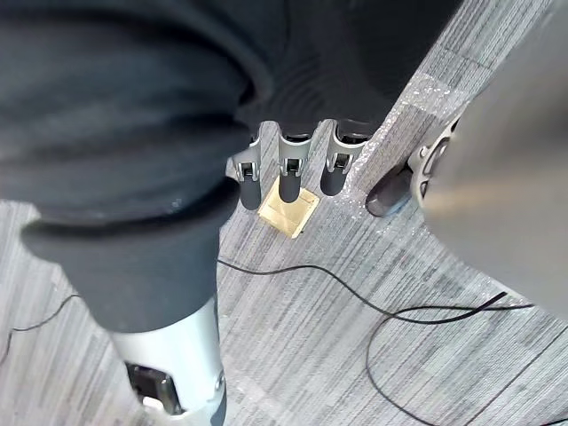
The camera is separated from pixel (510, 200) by 16.6 centimeters.
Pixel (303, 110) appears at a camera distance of 7.2 centimeters.
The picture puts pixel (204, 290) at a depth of 6.6 centimeters.
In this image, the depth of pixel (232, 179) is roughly 6.4 centimeters.
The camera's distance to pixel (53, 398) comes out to 101.7 centimeters.
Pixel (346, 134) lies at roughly 11.8 centimeters from the camera.
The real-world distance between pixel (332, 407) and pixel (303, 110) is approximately 79.4 centimeters.
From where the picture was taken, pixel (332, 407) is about 67.8 centimeters away.
